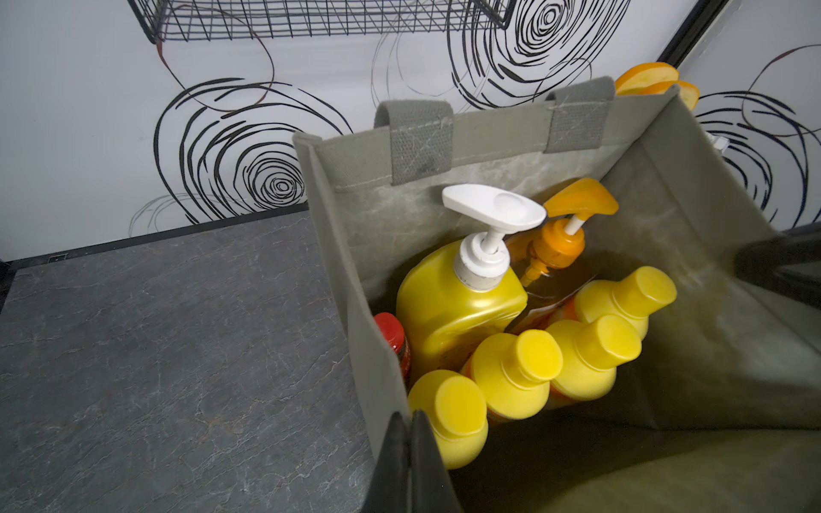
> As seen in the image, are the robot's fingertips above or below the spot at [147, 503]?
Above
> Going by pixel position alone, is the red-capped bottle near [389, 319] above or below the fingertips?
Above
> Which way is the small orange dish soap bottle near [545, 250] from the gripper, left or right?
Right
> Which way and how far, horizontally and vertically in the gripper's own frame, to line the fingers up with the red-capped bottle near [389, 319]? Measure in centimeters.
Left: 1.4 centimetres; down: 4.5 centimetres
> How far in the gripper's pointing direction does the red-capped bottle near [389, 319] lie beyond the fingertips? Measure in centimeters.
10.8 centimetres
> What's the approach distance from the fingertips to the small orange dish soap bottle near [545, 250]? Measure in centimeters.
15.2 centimetres
